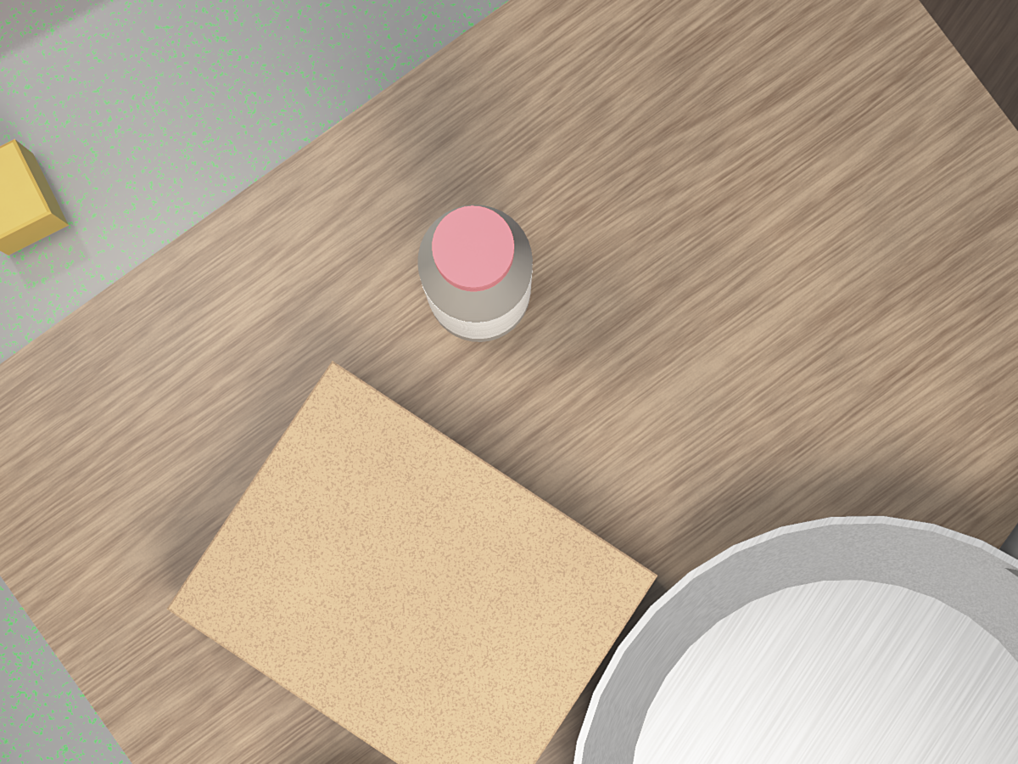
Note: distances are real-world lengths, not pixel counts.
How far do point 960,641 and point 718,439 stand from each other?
13.4 centimetres

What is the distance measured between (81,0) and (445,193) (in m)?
0.182

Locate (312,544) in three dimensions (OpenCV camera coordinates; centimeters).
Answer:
(-8.0, 6.6, 80.3)

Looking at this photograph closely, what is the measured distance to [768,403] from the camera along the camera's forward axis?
851mm

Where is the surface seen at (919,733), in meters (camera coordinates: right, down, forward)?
(0.174, 0.149, 0.836)

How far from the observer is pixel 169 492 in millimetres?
848

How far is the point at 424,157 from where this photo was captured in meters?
0.859

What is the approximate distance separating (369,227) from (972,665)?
0.319m

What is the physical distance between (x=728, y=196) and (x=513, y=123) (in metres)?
0.099

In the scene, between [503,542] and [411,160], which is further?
[411,160]

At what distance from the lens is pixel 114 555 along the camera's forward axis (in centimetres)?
84.6

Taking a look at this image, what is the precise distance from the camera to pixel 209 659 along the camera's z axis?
84.3 cm

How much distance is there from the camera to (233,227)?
2.811 feet

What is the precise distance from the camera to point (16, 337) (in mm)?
854

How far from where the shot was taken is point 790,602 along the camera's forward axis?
0.840 m

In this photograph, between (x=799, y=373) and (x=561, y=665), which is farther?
(x=799, y=373)
